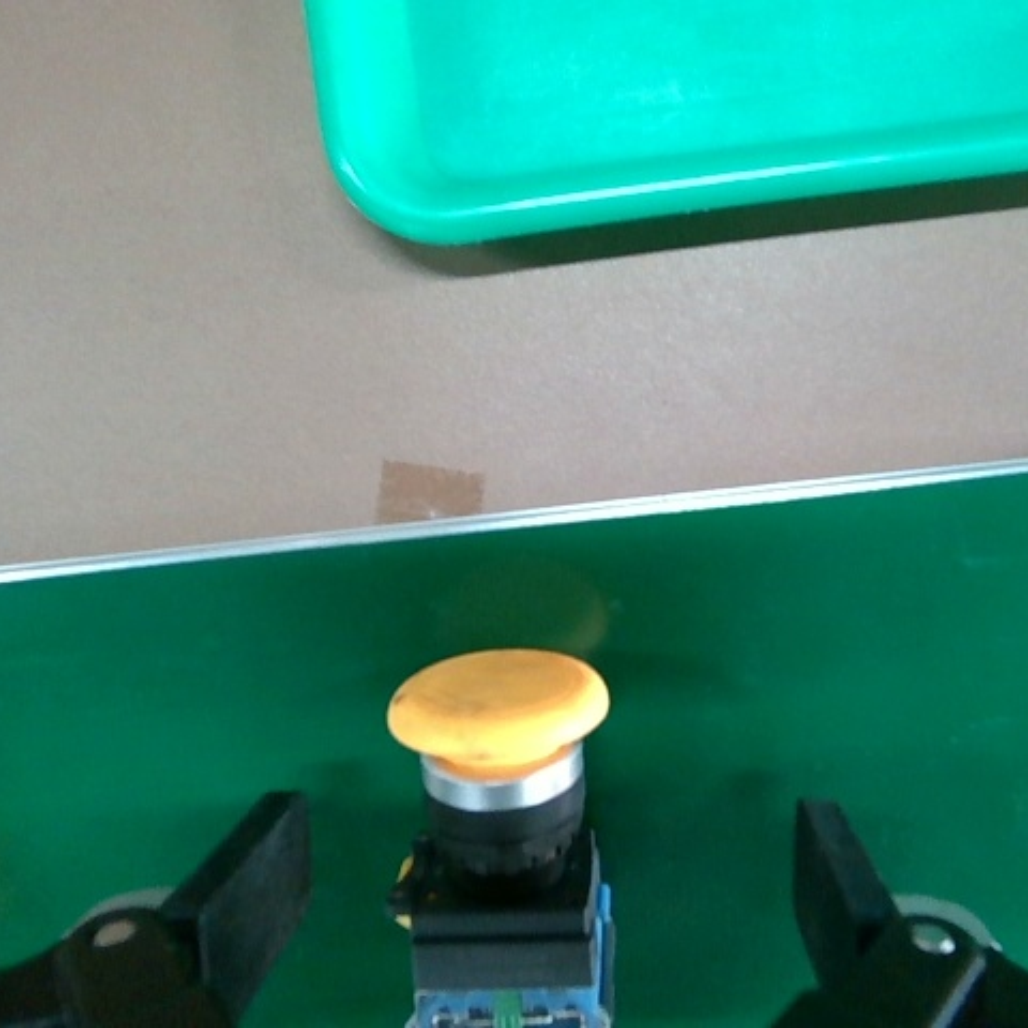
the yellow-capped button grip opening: 0.038 m
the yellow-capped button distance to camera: 0.137 m
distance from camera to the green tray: 0.223 m
